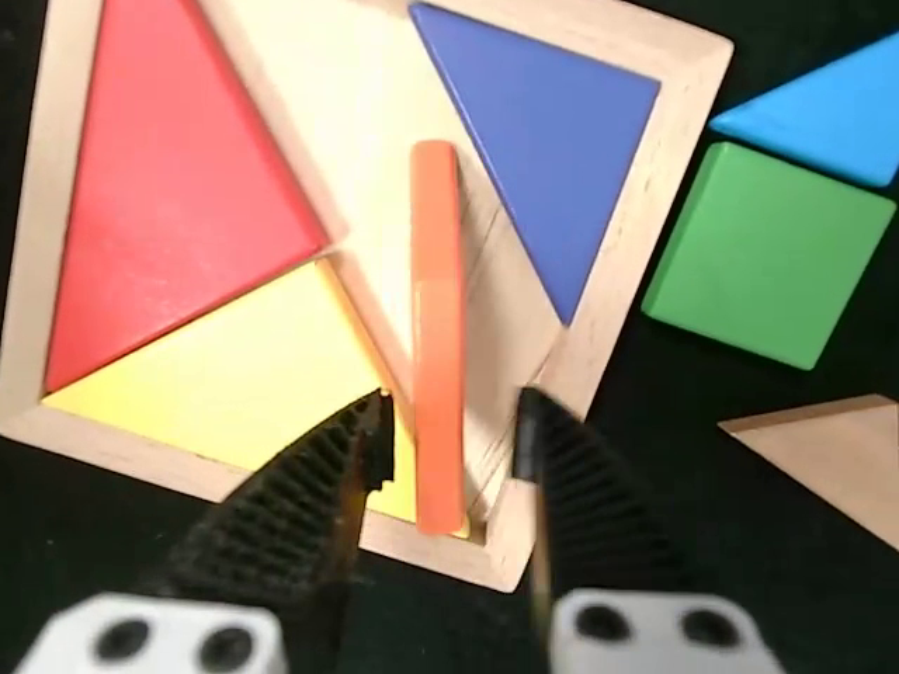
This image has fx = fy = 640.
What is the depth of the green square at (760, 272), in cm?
12.5
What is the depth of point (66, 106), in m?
0.129
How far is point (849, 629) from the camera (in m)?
0.150
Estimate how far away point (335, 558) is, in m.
0.090
